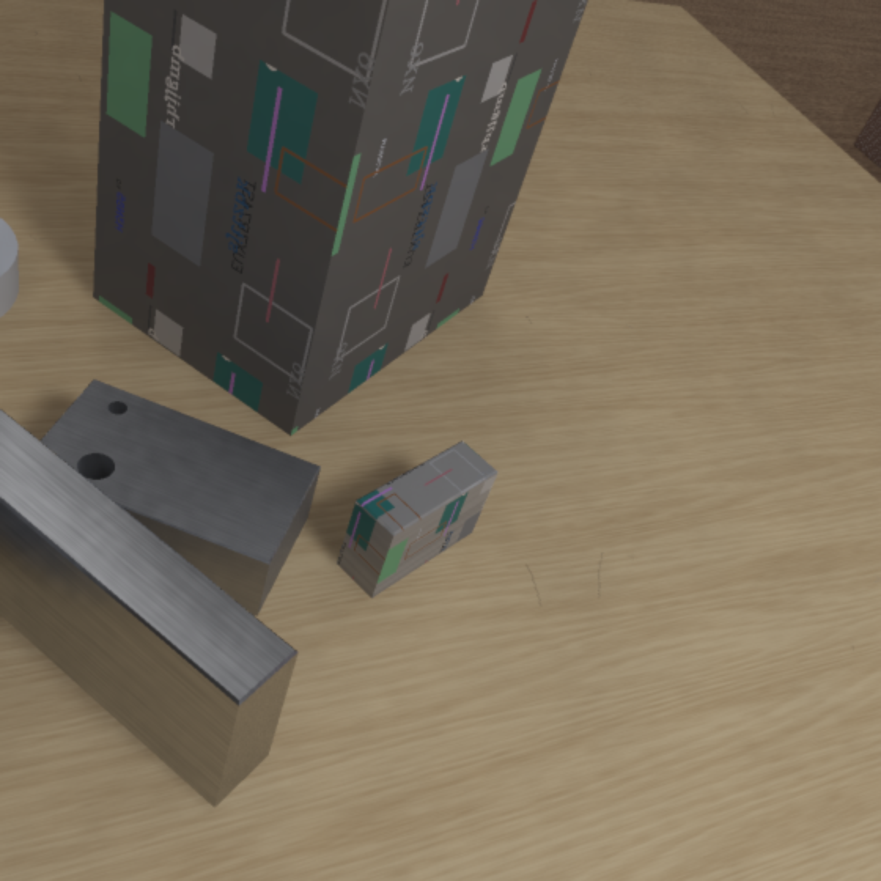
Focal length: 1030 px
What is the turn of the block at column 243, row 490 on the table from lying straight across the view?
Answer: Approximately 15°.
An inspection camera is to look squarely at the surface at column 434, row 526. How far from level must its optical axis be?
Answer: Approximately 0°.
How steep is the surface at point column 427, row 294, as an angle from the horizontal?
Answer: Approximately 90°.
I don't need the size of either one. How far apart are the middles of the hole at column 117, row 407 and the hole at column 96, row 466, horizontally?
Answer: Approximately 2.7 centimeters.
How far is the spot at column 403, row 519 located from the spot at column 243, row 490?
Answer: Approximately 5.2 centimeters.
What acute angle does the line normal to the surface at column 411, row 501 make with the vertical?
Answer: Approximately 0°.
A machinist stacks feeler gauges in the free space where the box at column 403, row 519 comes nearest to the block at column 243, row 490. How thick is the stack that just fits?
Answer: Approximately 1.6 centimeters.
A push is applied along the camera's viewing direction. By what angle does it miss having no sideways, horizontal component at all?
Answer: Approximately 48°.
